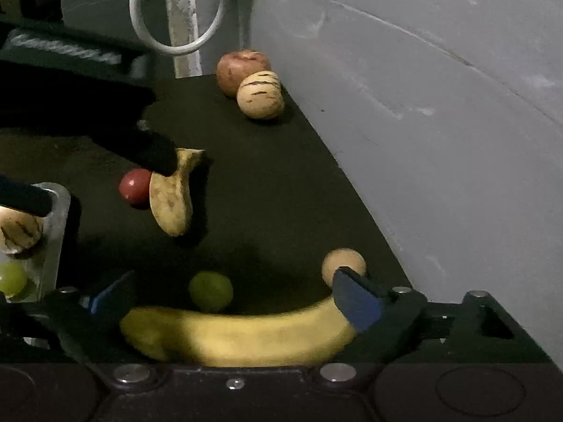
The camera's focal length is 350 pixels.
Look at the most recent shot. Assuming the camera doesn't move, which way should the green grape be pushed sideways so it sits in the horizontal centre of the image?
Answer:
right
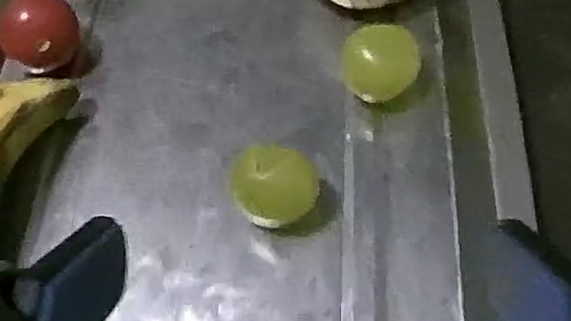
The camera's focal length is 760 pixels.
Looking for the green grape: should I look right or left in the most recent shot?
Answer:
right
